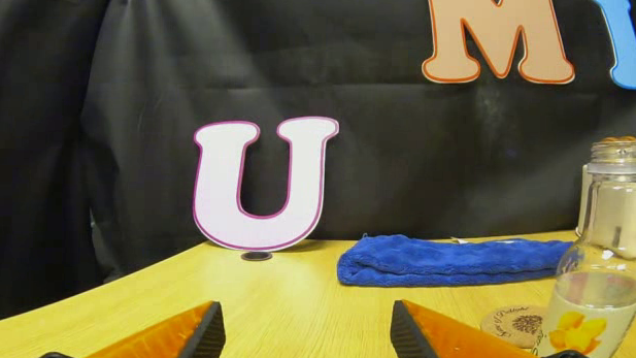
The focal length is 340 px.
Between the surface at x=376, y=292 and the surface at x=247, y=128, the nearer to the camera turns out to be the surface at x=376, y=292.
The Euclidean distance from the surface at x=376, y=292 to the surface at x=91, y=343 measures 33.6 centimetres.
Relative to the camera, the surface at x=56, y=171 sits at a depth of 59.5 centimetres.
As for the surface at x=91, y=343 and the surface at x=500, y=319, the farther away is the surface at x=500, y=319.
